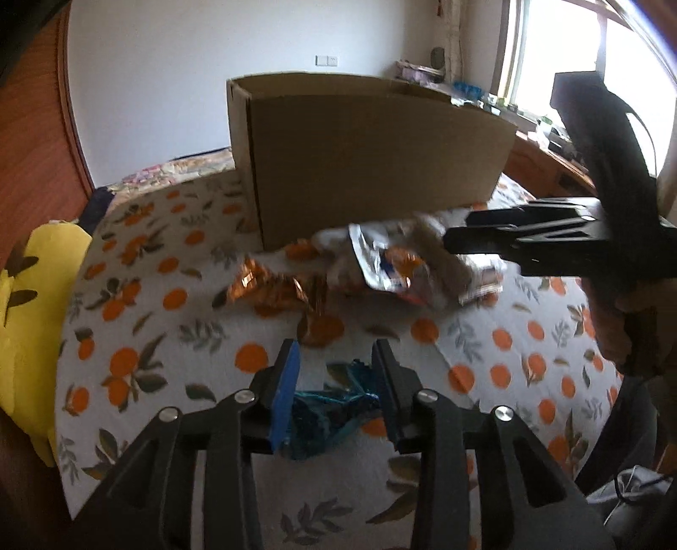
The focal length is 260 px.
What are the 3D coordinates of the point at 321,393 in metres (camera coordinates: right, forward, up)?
(-0.008, 0.128, -0.059)

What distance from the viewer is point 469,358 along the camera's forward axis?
152 mm

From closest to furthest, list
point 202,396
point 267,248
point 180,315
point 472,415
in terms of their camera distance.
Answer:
point 472,415 → point 202,396 → point 180,315 → point 267,248

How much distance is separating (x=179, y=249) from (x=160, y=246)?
2.5 cm

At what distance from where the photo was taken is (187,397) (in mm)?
120

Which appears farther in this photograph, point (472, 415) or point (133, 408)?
point (133, 408)

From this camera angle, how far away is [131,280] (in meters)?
0.171

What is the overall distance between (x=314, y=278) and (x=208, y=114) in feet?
6.090

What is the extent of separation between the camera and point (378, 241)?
0.194 metres

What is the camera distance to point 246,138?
141mm

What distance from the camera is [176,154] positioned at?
145.1cm

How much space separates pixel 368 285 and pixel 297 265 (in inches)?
2.49

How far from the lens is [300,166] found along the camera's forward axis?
0.529 ft

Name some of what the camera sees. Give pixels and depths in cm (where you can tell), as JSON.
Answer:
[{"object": "silver bag", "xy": [381, 262], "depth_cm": 17.5}, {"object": "cluttered window sill", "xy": [487, 97]}, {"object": "blue foil wrapper", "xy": [330, 402], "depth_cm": 11.6}, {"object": "yellow cushion", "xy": [34, 317]}, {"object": "open cardboard box", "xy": [372, 161], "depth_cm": 18.2}]

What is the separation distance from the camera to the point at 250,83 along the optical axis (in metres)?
0.260

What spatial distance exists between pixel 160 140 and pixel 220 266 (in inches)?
73.38

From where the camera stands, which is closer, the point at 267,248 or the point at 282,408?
the point at 282,408

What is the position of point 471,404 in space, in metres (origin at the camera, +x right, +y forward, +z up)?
(0.083, 0.130, -0.075)
